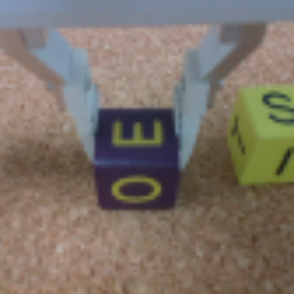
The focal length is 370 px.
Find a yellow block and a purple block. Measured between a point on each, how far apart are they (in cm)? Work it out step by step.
Yellow block: at (260, 134), depth ≈ 15.8 cm
Purple block: at (134, 162), depth ≈ 15.4 cm
Gap across the image ≈ 5.5 cm
Depth gap = 15.8 - 15.4 = 0.4 cm
Straight-line distance = √(gap across the image² + depth gap²) = √(5.5² + 0.4²) = 5.5 cm
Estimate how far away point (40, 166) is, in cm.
18.5
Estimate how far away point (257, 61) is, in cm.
25.1
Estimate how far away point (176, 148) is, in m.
0.157
